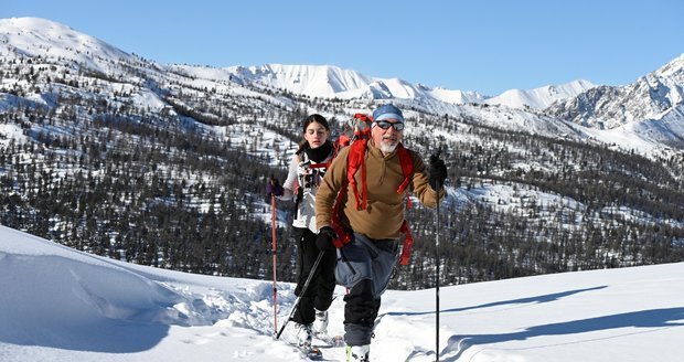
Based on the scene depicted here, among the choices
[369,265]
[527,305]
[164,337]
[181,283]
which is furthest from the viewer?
[181,283]

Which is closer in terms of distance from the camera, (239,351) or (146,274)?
(239,351)

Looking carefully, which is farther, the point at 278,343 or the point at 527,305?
the point at 527,305

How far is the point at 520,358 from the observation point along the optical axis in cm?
506

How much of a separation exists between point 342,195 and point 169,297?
4.42 meters

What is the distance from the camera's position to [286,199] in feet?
23.6

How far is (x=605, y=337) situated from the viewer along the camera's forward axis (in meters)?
5.92

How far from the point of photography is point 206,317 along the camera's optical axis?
8648 mm

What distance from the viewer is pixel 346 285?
5.37 meters

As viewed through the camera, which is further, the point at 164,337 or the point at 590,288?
the point at 590,288

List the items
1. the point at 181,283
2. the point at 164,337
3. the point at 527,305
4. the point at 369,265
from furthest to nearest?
the point at 181,283 > the point at 527,305 > the point at 164,337 > the point at 369,265

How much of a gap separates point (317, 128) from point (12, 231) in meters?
4.64

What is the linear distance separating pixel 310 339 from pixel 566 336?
2970mm

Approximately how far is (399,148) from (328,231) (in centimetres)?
113

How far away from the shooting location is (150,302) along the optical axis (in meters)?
7.95

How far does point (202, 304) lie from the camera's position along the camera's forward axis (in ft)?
30.2

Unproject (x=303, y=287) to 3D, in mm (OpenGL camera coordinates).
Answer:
(-483, -1350, -6902)

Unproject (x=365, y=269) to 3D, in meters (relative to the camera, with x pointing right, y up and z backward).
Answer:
(0.23, -0.87, -5.36)

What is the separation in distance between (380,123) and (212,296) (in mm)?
6026

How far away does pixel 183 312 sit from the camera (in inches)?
320

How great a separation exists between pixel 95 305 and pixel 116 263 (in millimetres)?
3483

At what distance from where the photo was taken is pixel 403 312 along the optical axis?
8.84 m

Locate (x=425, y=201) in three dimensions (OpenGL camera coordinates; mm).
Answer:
(833, -204, -5445)
